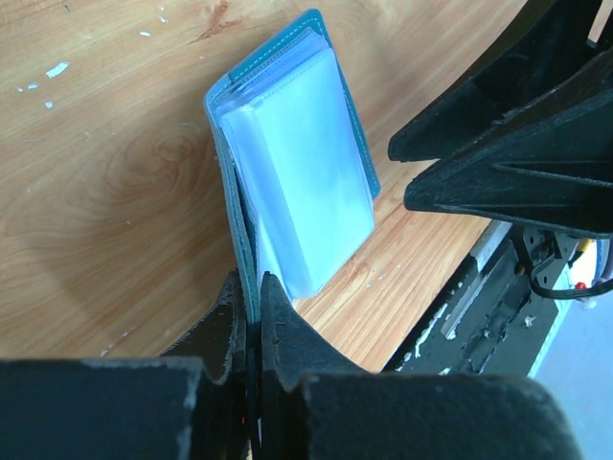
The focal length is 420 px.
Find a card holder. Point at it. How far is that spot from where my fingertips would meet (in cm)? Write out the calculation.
Where the fingertips would meet: at (255, 282), depth ≈ 14.9 cm
Card holder: at (298, 174), depth ≈ 16.5 cm
Ahead = object depth - fingertip depth = 16.5 - 14.9 = 1.6 cm
Right of the fingertips ≈ 1.7 cm
Down from the fingertips ≈ -4.1 cm
Total distance = √(ahead² + right² + down²) = √(1.6² + 1.7² + (-4.1)²) = 4.7 cm
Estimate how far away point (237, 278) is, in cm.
13.6
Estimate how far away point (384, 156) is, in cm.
24.3
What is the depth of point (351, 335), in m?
0.227
